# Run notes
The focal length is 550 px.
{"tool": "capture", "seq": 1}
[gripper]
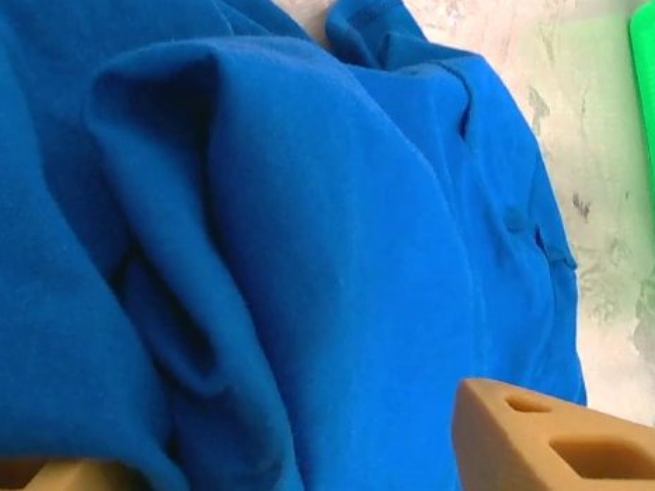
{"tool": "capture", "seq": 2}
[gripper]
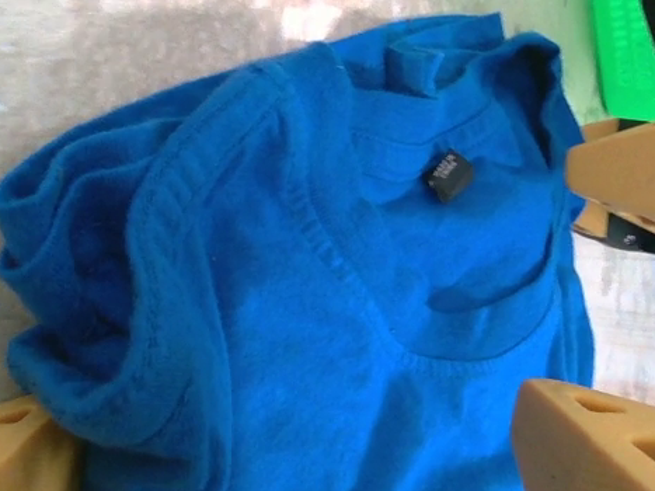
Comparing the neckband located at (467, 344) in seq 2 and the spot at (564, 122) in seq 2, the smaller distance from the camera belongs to the neckband located at (467, 344) in seq 2.
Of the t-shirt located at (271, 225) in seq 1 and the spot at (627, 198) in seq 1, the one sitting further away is the spot at (627, 198) in seq 1.
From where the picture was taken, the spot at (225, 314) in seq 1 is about 3.5 inches away.
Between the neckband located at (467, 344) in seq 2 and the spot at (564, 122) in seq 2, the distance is 5.0 inches.
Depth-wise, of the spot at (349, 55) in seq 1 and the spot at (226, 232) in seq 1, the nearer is the spot at (226, 232) in seq 1.
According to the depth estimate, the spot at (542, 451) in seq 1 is 2.8 inches from the camera.
